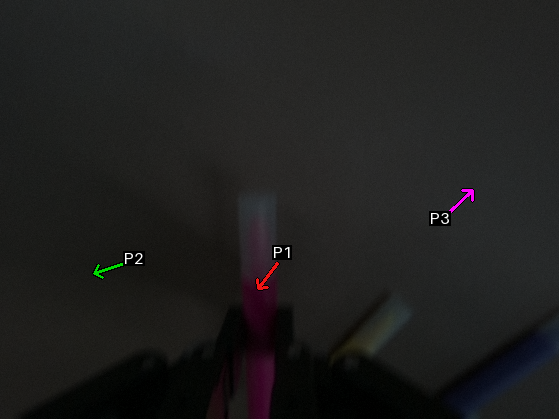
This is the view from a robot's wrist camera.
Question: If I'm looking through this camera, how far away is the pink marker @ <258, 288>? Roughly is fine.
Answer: The pink marker @ <258, 288> sits about 14 centimeters away.

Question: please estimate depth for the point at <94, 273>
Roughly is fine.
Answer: Around 18 centimeters.

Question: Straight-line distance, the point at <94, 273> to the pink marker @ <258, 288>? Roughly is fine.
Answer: Close to 10 centimeters.

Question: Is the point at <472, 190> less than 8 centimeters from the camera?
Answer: no

